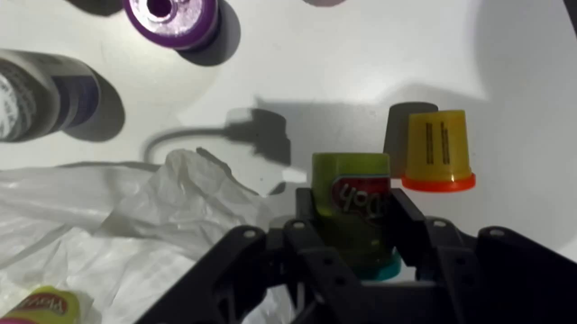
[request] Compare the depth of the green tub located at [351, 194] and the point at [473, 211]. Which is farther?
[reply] The point at [473, 211] lies farther out.
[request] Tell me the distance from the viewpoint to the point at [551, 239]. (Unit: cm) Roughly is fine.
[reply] It's about 31cm away.
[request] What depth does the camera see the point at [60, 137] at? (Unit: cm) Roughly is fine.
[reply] Approximately 23cm.
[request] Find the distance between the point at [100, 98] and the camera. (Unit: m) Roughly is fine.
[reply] It's 0.22m away.
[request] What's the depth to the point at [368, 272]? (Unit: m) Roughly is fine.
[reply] 0.15m, roughly.
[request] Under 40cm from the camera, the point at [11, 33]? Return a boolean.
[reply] True
